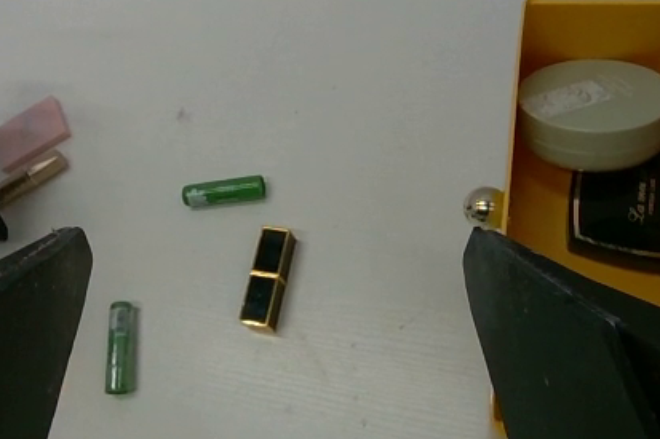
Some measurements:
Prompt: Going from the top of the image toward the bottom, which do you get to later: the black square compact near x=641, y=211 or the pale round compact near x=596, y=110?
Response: the black square compact

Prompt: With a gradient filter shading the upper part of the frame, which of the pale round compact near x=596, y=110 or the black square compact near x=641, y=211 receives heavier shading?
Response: the pale round compact

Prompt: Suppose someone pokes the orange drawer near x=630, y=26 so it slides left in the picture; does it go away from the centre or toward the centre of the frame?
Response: toward the centre

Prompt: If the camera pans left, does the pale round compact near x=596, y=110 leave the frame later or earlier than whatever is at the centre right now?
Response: earlier

